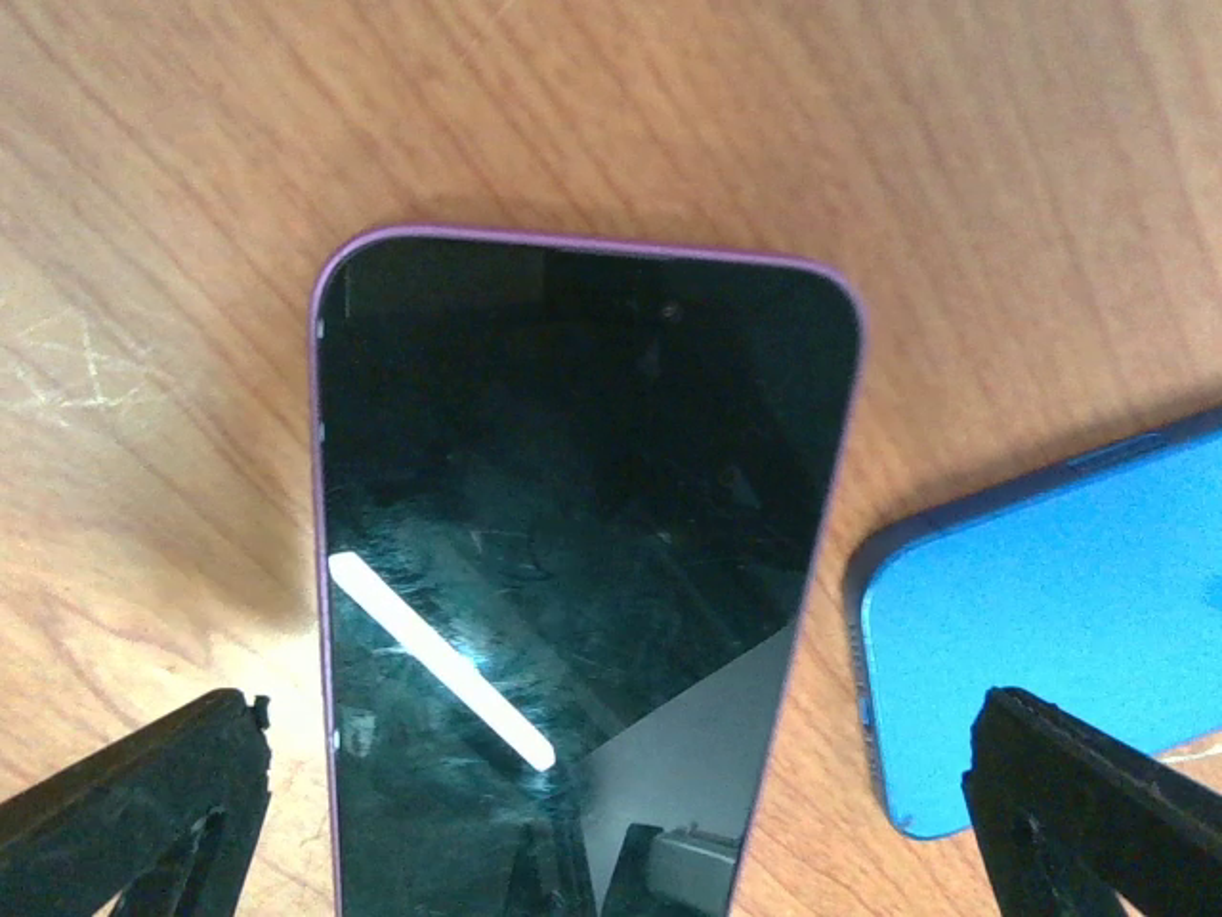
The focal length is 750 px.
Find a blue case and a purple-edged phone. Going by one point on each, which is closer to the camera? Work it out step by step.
Blue case: pixel (1066, 583), depth ≈ 12.8 cm
Purple-edged phone: pixel (579, 438), depth ≈ 10.0 cm
Depths: 10.0 < 12.8
Closer: purple-edged phone
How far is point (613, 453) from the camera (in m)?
0.10
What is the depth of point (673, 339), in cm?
9.8
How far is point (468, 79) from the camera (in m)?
0.09
